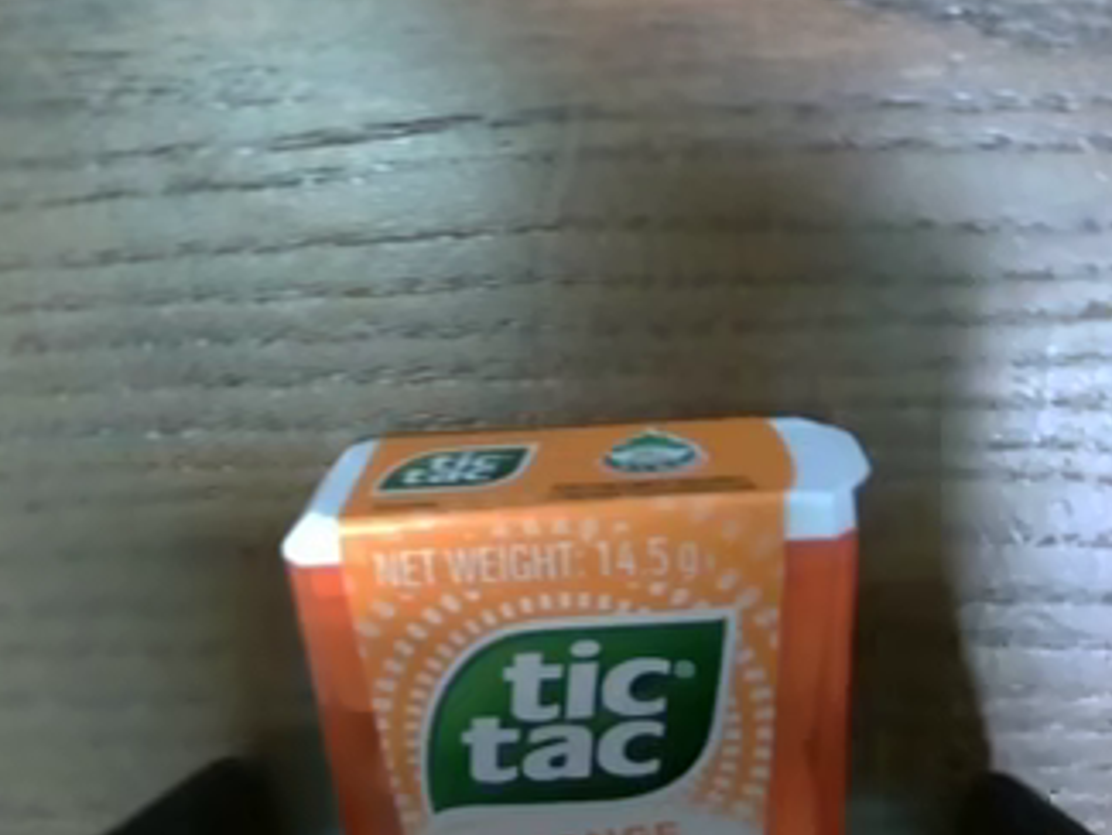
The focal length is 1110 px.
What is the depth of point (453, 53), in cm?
7.6
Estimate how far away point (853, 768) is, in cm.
9.5
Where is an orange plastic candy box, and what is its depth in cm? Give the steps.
Position in the image: (579, 583)
Edge pixels: (323, 728), (843, 728)
Size in the image = 843 - 323 = 520 px
Real size ~ 3.6 cm
Depth = focal length * real size / size in the image = 1110 * 3.6 / 520 = 7.7 cm
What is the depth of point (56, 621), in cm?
9.2
